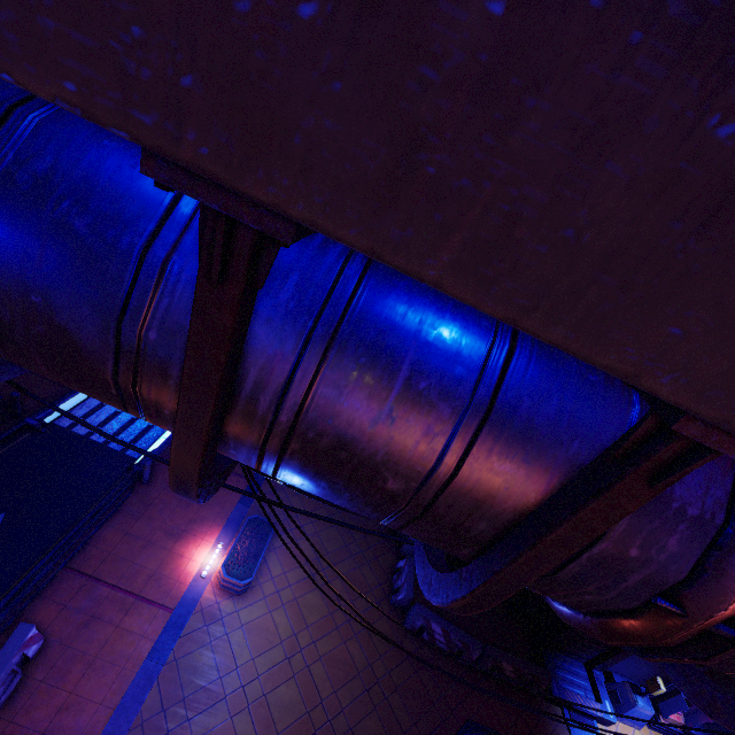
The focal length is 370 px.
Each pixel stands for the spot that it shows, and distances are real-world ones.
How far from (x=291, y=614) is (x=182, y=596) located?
328 centimetres

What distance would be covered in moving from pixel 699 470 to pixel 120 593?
13250 millimetres

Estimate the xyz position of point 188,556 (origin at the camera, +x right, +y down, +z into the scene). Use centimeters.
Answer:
(-563, 596, 1159)

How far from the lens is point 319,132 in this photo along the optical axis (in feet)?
2.56

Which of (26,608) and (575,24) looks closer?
(575,24)

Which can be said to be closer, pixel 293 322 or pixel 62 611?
pixel 293 322

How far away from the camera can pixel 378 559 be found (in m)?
14.2

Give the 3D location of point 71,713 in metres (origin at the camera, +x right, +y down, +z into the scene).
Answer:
(-6.54, 7.66, 8.13)

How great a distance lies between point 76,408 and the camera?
14.3 m

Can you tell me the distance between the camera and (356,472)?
1.66m

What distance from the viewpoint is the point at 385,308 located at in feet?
5.03

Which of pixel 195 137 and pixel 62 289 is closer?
pixel 195 137

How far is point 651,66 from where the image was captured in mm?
653

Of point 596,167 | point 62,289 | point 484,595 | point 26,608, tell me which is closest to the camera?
point 596,167

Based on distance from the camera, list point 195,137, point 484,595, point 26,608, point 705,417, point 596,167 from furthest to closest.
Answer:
point 26,608
point 484,595
point 705,417
point 195,137
point 596,167

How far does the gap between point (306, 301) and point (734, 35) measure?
1264 mm

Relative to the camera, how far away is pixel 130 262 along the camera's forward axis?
1.44 meters

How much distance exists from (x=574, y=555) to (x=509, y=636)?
1589 centimetres

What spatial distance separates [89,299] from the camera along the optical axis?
4.81 feet

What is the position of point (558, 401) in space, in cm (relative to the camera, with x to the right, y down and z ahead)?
(82, 15, 158)

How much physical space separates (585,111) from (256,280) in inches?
36.0

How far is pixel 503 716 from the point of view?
11.6 m

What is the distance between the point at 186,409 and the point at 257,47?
1.16 m
